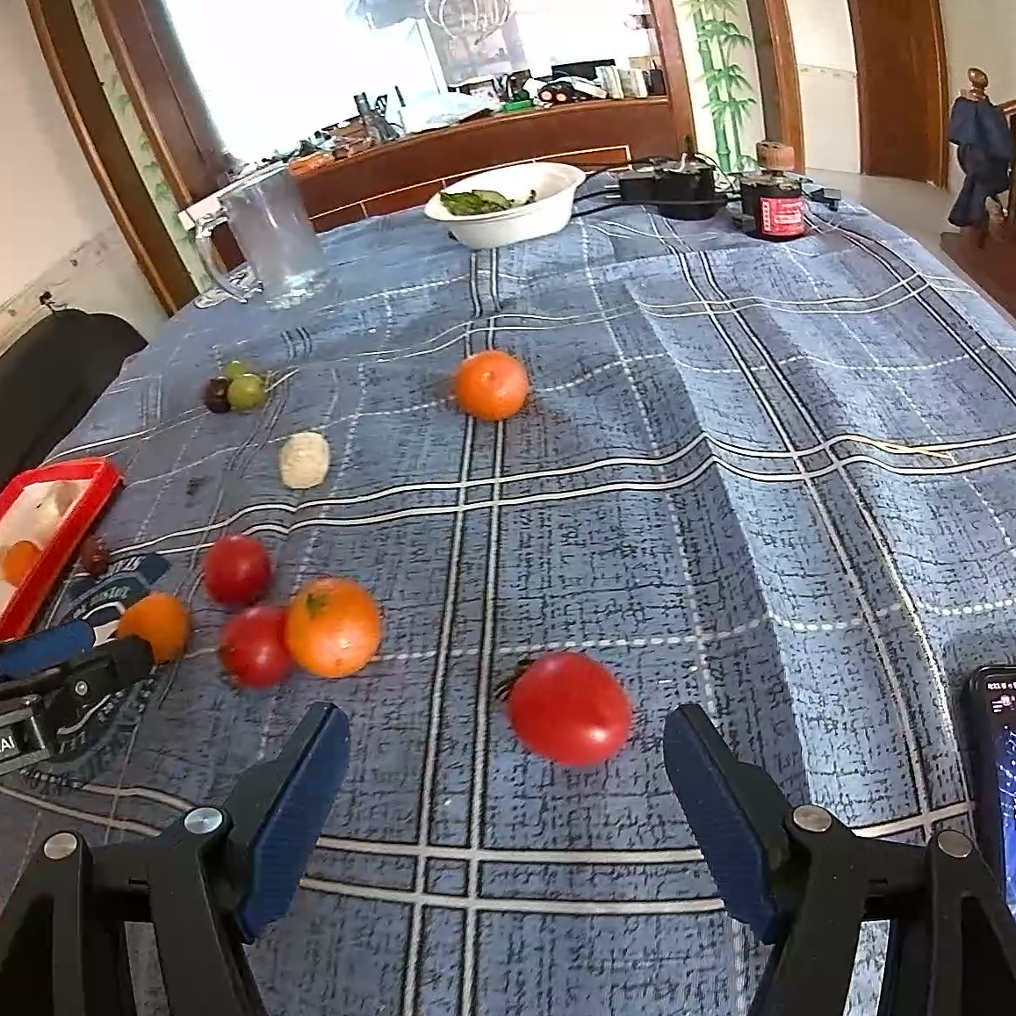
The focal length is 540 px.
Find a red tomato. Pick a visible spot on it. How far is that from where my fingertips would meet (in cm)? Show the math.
Where the fingertips would meet: at (509, 717), depth ≈ 12.9 cm
Red tomato: at (570, 708), depth ≈ 13.6 cm
Ahead = object depth − fingertip depth = 13.6 − 12.9 = 0.7 cm
Right of the fingertips ≈ 1.6 cm
Down from the fingertips ≈ 0.0 cm
Straight-line distance = √(ahead² + right² + down²) = √(0.7² + 1.6² + 0.0²) = 1.7 cm
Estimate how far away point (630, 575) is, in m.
0.189
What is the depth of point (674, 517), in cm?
20.1
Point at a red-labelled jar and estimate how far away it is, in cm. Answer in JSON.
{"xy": [781, 207], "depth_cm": 33.6}
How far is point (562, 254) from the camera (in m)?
0.367
